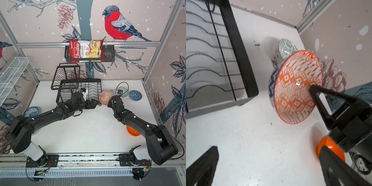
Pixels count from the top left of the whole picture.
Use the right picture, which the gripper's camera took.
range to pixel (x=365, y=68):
19.9 in
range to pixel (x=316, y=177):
14.0 in
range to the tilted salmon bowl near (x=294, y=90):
9.0 in
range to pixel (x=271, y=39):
17.0 in
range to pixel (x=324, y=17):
22.9 in
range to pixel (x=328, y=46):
23.3 in
